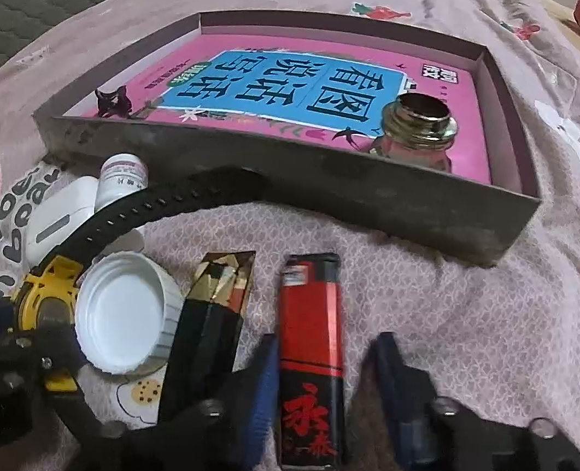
does the spot at pixel <163, 64> sit closer to the lens than the spot at pixel <545, 316> does
Yes or no? no
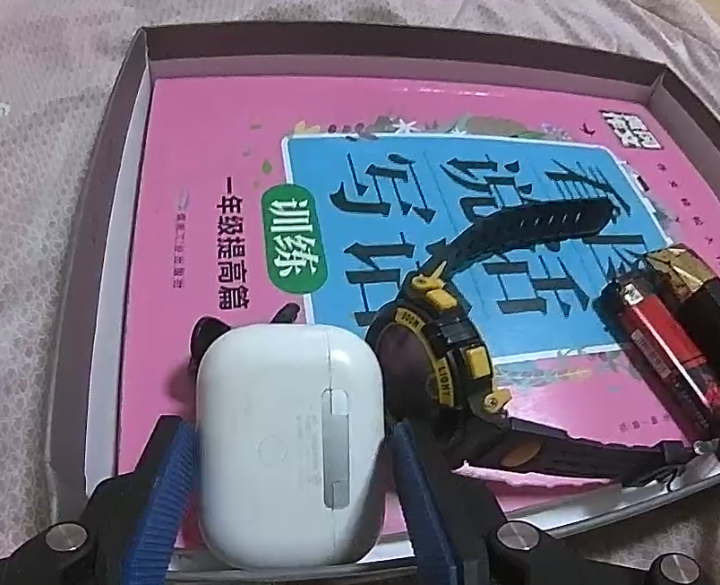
does the spot at pixel <330, 396> sit closer to the lens than the spot at pixel <691, 182> does
Yes or no? yes
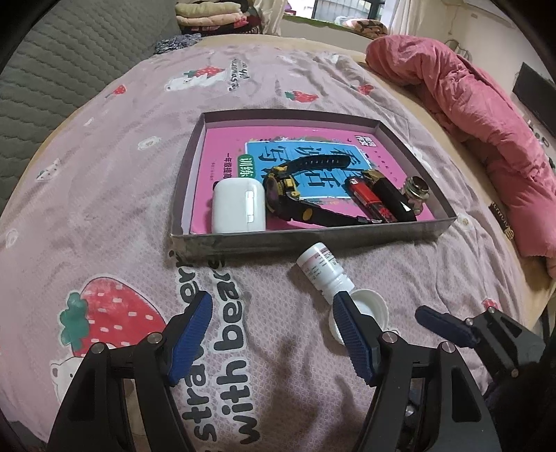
does the spot at pixel <122, 263> sit closer to the lens than the spot at pixel <410, 129> does
Yes or no? yes
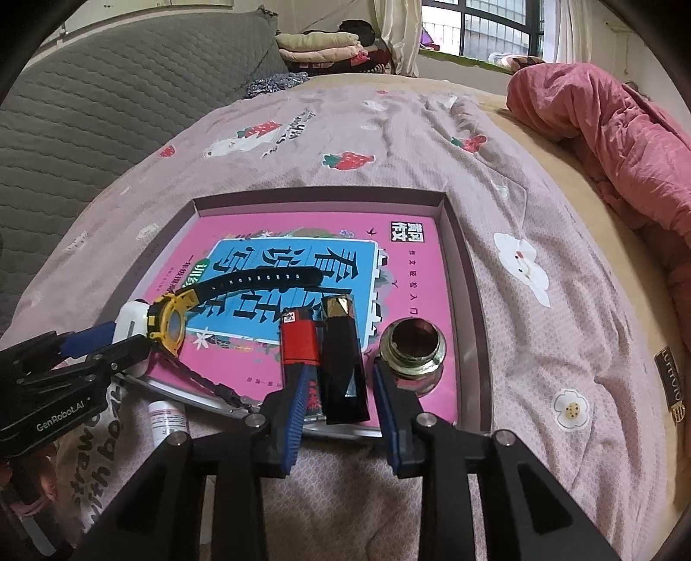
does the spot at pixel <116, 309> sit closer to the lens than the spot at pixel <267, 487> does
Yes or no? no
